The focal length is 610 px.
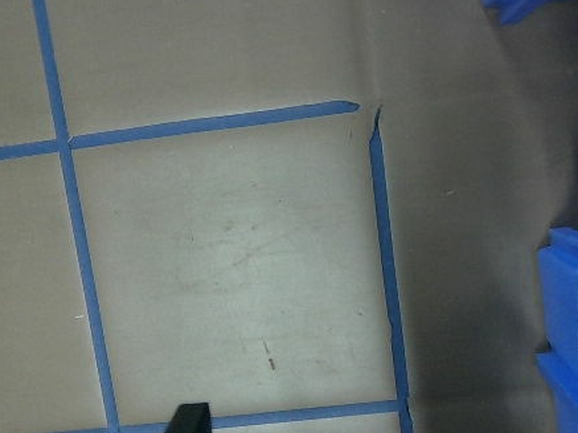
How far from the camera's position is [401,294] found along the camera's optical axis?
464mm

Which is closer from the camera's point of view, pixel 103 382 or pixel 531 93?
pixel 531 93

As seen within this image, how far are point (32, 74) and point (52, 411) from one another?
269 mm

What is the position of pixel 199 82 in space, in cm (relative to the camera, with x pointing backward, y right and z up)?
(-46.7, -6.7, 10.0)

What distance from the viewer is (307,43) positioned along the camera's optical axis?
452 mm

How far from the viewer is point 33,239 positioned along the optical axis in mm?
500

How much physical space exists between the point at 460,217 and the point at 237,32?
0.708 ft

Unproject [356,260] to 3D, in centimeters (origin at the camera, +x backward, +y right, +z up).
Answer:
(-46.5, 5.2, -3.3)

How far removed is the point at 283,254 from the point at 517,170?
187 millimetres

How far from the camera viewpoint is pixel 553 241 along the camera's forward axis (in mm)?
440

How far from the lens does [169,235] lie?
1.588 feet

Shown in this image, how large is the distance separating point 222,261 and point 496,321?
21.5cm

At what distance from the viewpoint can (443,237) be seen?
1.489 ft

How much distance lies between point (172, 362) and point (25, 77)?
0.247 m

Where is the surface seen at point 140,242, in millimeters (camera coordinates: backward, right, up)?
(-488, -115, -21)

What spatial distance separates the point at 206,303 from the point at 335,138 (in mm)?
164

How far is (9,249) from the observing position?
504 millimetres

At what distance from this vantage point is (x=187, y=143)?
47.3 centimetres

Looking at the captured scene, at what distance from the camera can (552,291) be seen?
1.372 feet
